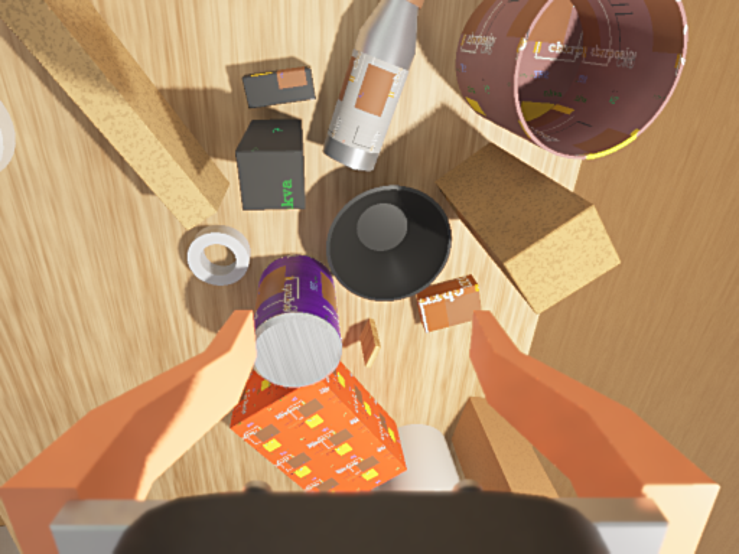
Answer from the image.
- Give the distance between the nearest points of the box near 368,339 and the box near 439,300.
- 48 mm
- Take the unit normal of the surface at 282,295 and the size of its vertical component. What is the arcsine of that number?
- 0 degrees
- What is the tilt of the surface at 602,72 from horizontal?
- 90 degrees
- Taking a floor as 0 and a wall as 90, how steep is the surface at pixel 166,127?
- 90 degrees
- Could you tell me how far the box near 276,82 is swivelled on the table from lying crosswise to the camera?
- 7 degrees
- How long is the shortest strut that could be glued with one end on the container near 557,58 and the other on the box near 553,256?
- 16 mm
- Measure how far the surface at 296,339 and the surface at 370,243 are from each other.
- 130 mm
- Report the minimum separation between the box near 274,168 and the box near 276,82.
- 12 mm
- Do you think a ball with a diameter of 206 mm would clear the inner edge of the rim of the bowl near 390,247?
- no
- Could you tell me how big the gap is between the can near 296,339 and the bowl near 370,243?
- 12 mm
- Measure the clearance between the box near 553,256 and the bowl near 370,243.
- 9 mm
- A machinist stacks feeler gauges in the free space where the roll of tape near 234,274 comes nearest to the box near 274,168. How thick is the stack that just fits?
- 62 mm
